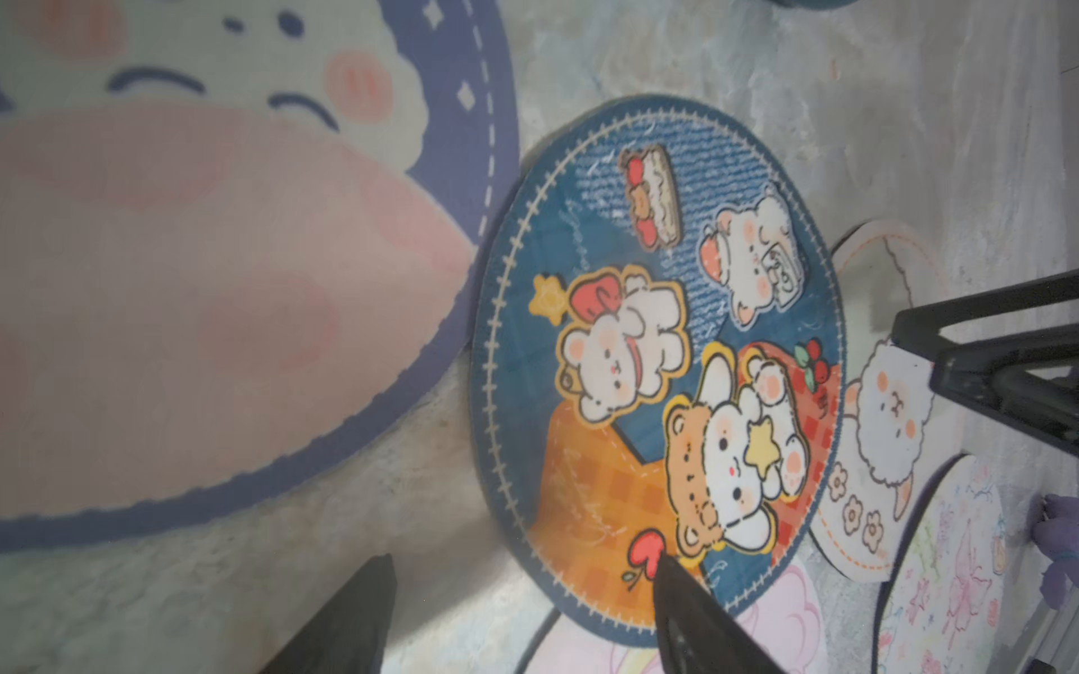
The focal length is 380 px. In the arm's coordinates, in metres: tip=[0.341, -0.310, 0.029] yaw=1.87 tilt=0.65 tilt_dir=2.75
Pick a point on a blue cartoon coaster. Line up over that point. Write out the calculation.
Blue cartoon coaster: at (657, 352)
Going straight down, the gripper lands at: (506, 533)
Gap right in the picture ≈ 0.056 m
Gap up in the picture ≈ 0.049 m
Picture right, in the arm's axes = (cos(yaw), sin(yaw)) = (cos(1.87), sin(1.87)) = (-0.295, 0.956)
Picture up, in the arm's axes = (-sin(yaw), cos(yaw)) = (-0.956, -0.295)
Move = gap right · picture right + gap up · picture up = 0.056 · (-0.295, 0.956) + 0.049 · (-0.956, -0.295) = (-0.063, 0.039) m
Target = tip + move = (0.341, -0.310) + (-0.063, 0.039) = (0.278, -0.271) m
Length of the move = √((-0.063)² + 0.039²) = 0.074 m
Lined up before moving (within 0.02 m)? 0.074 ≥ 0.02, so no
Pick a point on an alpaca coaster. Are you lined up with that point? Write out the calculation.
Alpaca coaster: at (901, 429)
Going straight down, the gripper lands at: (506, 533)
Gap right in the picture ≈ 0.233 m
Gap up in the picture ≈ 0.009 m
Picture right, in the arm's axes = (cos(yaw), sin(yaw)) = (cos(1.87), sin(1.87)) = (-0.295, 0.956)
Picture up, in the arm's axes = (-sin(yaw), cos(yaw)) = (-0.956, -0.295)
Move = gap right · picture right + gap up · picture up = 0.233 · (-0.295, 0.956) + 0.009 · (-0.956, -0.295) = (-0.077, 0.220) m
Target = tip + move = (0.341, -0.310) + (-0.077, 0.220) = (0.264, -0.090) m
Length of the move = √((-0.077)² + 0.220²) = 0.233 m
Lined up (within 0.02 m)? 0.233 ≥ 0.02, so no
